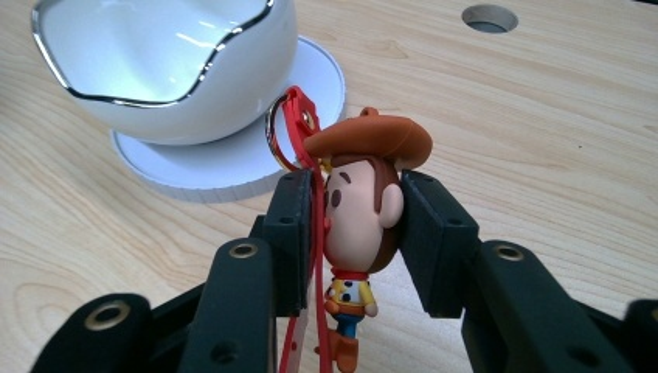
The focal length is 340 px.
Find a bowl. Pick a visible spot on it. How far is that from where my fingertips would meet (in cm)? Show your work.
Where the fingertips would meet: pixel (355, 206), depth ≈ 11.2 cm
Bowl: pixel (173, 66), depth ≈ 23.4 cm
Ahead = object depth - fingertip depth = 23.4 - 11.2 = 12.2 cm
Right of the fingertips ≈ -11.7 cm
Down from the fingertips ≈ -9.0 cm
Distance = √(ahead² + right² + down²) = √(12.2² + (-11.7)² + (-9.0)²) = 19.2 cm
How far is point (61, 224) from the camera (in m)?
0.206
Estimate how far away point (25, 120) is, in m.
0.261
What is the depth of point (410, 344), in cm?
16.0
